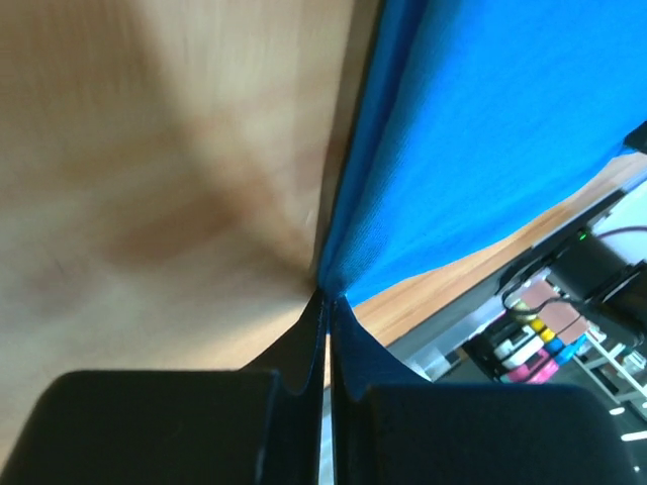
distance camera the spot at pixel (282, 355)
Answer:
0.085m
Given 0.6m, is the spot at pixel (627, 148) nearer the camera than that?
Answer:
yes
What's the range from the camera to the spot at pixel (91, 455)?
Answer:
0.029m
